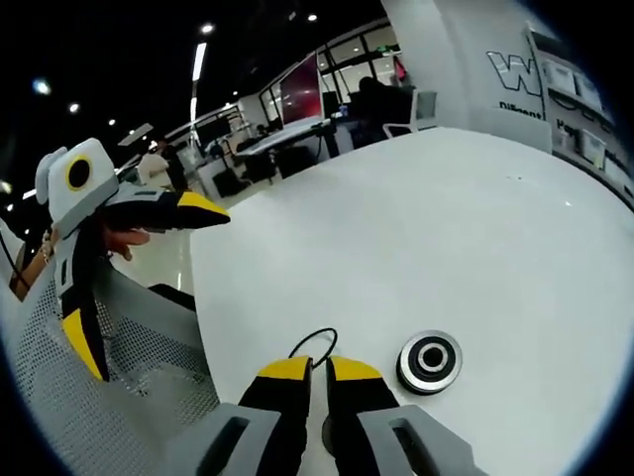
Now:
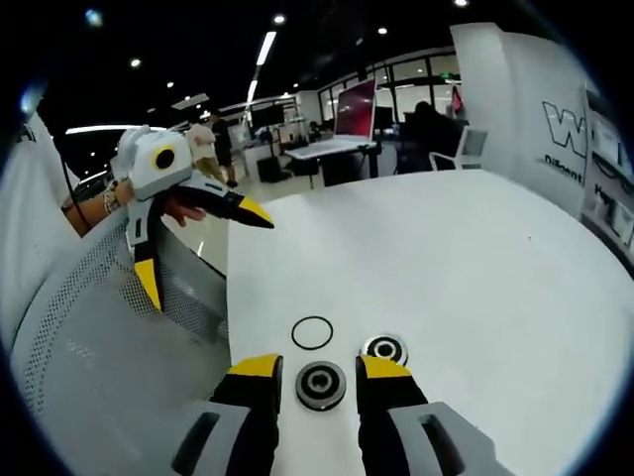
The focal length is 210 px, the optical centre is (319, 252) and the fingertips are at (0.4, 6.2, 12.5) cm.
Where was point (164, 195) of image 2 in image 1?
[94, 224]
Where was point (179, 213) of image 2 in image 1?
[121, 244]
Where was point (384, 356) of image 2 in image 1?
[432, 365]
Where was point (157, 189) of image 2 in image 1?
[80, 217]
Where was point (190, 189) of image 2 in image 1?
[120, 206]
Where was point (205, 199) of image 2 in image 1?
[140, 213]
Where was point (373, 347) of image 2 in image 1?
[415, 355]
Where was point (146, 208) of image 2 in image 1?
[71, 245]
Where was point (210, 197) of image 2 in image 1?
[144, 207]
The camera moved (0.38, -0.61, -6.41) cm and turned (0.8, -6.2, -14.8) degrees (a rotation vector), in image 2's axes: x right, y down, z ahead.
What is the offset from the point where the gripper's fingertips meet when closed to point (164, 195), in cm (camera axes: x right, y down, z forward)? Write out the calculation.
Match in image 1: (94, 224)
Lens distortion: too large to triangulate
Depth by eye: about 18.9 cm
Right of the camera: about -18.0 cm
Down from the camera: about -6.6 cm
From the fingertips = (right, down, depth) - fingertips = (-18.0, -6.6, 18.9) - (0.4, 6.2, 12.5) = (-18.4, -12.8, 6.4) cm
Would the fingertips close on that exact spot? no
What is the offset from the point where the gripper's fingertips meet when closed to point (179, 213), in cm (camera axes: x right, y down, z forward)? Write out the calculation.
Match in image 1: (121, 244)
Lens distortion: too large to triangulate
Depth by eye: about 22.9 cm
Right of the camera: about -18.4 cm
Down from the camera: about -5.1 cm
From the fingertips = (right, down, depth) - fingertips = (-18.4, -5.1, 22.9) - (0.4, 6.2, 12.5) = (-18.8, -11.3, 10.4) cm
Would the fingertips close on that exact spot? no
